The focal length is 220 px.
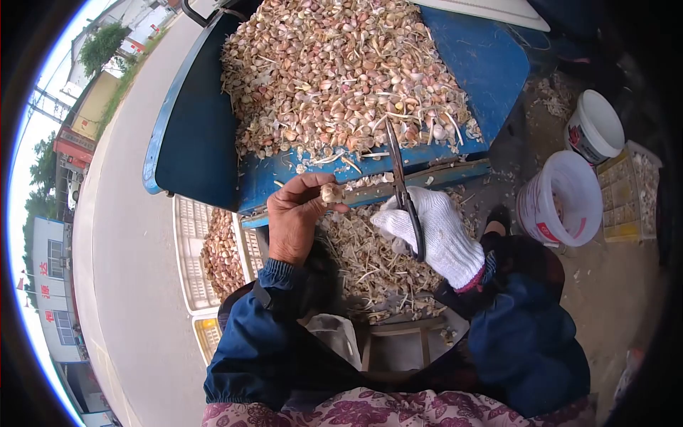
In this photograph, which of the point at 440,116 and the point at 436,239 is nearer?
the point at 436,239

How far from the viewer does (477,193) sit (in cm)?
69.0

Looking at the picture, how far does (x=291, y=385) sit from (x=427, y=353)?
47.6 centimetres

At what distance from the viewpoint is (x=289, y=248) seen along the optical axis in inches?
10.07

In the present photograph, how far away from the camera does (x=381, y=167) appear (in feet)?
1.400

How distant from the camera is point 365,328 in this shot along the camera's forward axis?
680 millimetres

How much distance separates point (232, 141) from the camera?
548 millimetres

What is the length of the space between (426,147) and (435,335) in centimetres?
64.1

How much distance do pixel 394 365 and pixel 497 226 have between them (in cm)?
63.9

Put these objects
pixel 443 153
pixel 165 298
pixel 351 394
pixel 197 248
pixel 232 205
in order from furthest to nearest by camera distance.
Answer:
1. pixel 165 298
2. pixel 197 248
3. pixel 232 205
4. pixel 443 153
5. pixel 351 394

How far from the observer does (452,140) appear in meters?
0.387

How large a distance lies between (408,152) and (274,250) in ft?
1.040

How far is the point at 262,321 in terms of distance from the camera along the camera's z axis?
10.08 inches

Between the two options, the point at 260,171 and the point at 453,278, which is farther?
the point at 260,171

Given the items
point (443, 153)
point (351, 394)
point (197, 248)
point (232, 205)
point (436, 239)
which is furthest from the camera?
point (197, 248)

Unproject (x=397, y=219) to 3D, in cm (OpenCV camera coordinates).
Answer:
(6.2, 0.2, 23.9)

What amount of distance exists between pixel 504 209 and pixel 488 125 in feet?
1.532

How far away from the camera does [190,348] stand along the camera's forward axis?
953mm

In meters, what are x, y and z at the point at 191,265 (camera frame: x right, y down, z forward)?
(-0.609, 0.193, 0.716)

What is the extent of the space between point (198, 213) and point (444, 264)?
1018mm

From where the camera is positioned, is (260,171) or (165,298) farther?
(165,298)

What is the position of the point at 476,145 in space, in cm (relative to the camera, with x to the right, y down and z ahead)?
(27.8, -15.0, 37.1)

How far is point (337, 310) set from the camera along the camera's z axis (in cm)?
76.2
